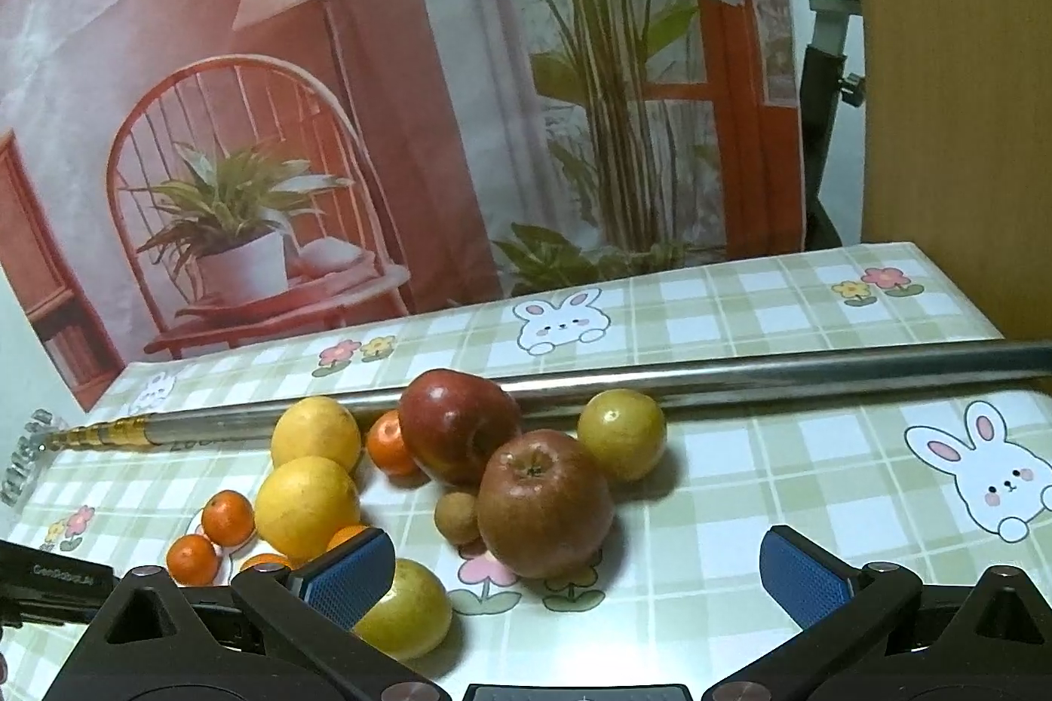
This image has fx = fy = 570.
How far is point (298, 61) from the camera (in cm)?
49.4
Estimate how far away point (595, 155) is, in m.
0.602
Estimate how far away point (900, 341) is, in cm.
34.6
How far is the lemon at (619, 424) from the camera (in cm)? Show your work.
Physical size ~ 4.7 cm
Endpoints: (596, 395), (653, 467)
Apparent size = sqrt((653 - 596)**2 + (467 - 395)**2) = 92 px
Depth = focal length * physical size / apparent size = 570 * 4.7 / 92 = 29.1 cm
